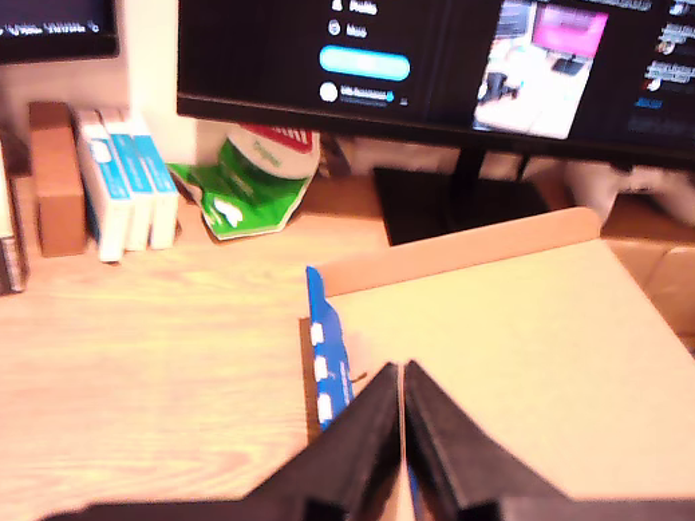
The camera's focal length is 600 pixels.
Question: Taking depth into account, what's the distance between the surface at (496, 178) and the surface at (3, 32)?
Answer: 43.2 centimeters

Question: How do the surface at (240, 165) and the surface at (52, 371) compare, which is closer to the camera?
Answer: The surface at (52, 371)

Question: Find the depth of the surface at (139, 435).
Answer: 34.3 centimeters

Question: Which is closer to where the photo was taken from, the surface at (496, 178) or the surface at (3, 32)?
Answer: The surface at (3, 32)

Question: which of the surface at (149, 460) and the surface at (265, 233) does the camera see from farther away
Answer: The surface at (265, 233)

